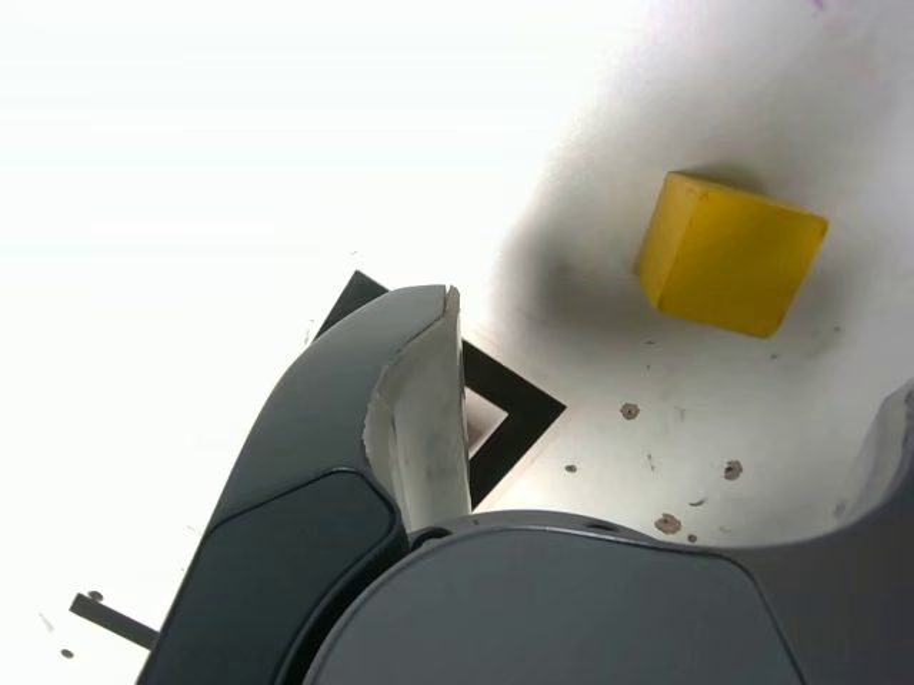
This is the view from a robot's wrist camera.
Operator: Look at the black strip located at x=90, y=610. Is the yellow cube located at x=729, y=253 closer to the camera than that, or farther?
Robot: Closer.
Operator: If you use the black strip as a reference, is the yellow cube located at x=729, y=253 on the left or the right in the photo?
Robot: Right.
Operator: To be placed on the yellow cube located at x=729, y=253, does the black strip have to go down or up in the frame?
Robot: Up.
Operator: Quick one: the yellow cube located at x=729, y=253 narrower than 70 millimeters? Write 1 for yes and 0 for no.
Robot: 1
